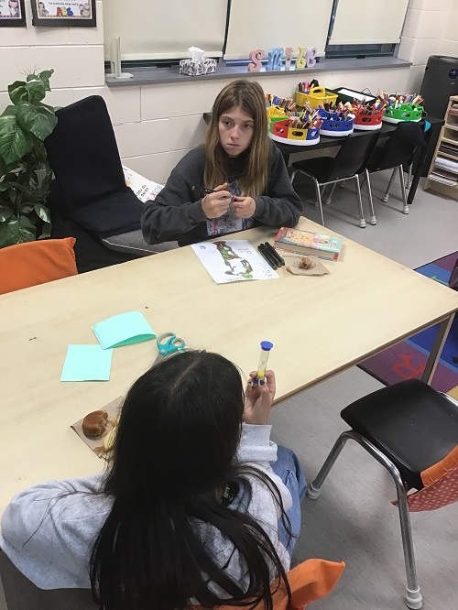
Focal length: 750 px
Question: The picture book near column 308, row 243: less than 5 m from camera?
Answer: Yes

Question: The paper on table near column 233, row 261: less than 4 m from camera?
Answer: Yes

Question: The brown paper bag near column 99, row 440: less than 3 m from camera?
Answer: Yes

